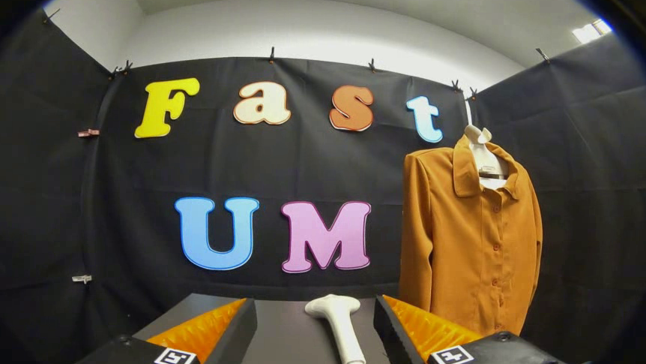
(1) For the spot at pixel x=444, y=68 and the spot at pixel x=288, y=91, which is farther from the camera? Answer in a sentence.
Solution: Of the two, the spot at pixel x=444, y=68 and the spot at pixel x=288, y=91, the farther is the spot at pixel x=444, y=68.
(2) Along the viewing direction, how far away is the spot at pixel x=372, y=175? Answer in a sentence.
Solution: Measured from the camera, the spot at pixel x=372, y=175 is 41.0 in away.
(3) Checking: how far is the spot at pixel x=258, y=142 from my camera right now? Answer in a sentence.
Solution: Looking through the camera, the spot at pixel x=258, y=142 is about 37.3 in away.
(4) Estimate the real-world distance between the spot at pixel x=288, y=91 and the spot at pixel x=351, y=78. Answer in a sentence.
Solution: Going straight from the spot at pixel x=288, y=91 to the spot at pixel x=351, y=78 covers 13.0 in.
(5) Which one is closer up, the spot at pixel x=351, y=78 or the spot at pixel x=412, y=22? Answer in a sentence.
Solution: Comparing the spot at pixel x=351, y=78 and the spot at pixel x=412, y=22, the smaller distance from the camera belongs to the spot at pixel x=351, y=78.
